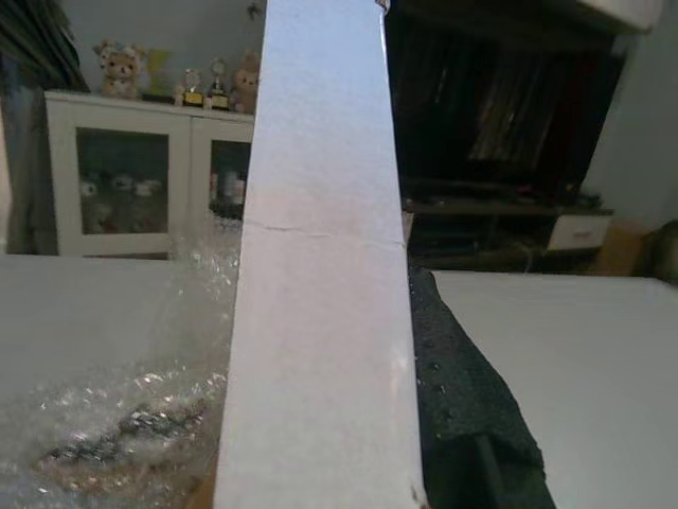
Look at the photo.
Less than 3 cm between the lens and the spot at (311,376)? Write 1 for yes and 0 for no. -> 0
Less than 10 cm between the lens and the spot at (296,257)? Write 1 for yes and 0 for no. -> 1
Less than 10 cm between the lens and the spot at (426,347)? Write 1 for yes and 0 for no. -> 1
Less than 10 cm between the lens and the spot at (372,188)? Write 1 for yes and 0 for no. -> 1
Less than 10 cm between the lens and the spot at (265,135)? Write 1 for yes and 0 for no. -> 1
